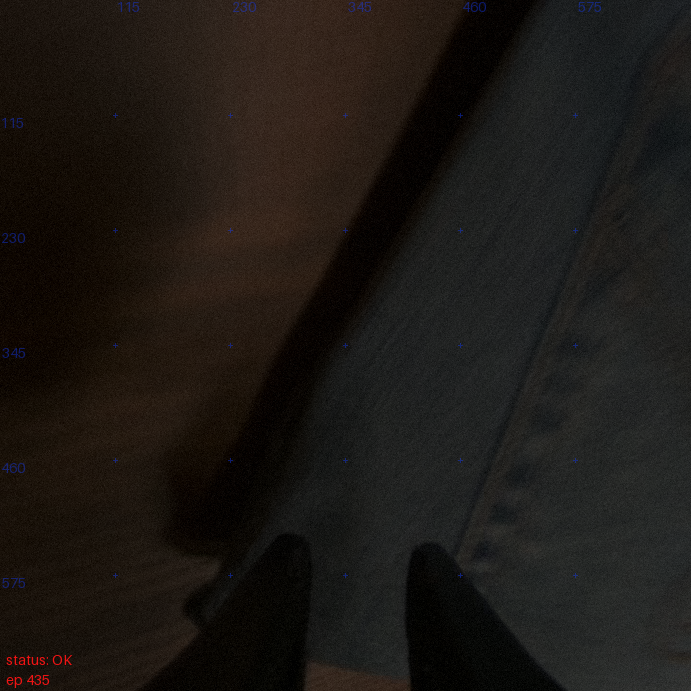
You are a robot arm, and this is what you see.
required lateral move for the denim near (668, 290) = right
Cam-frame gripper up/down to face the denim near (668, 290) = up
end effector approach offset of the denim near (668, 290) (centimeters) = 7.9
